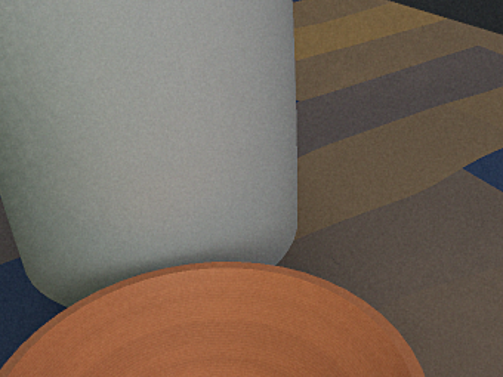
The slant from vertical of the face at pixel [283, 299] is 46 degrees.
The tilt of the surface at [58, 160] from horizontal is 89 degrees.
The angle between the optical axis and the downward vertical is 59 degrees.
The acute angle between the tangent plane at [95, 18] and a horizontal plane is 90 degrees.
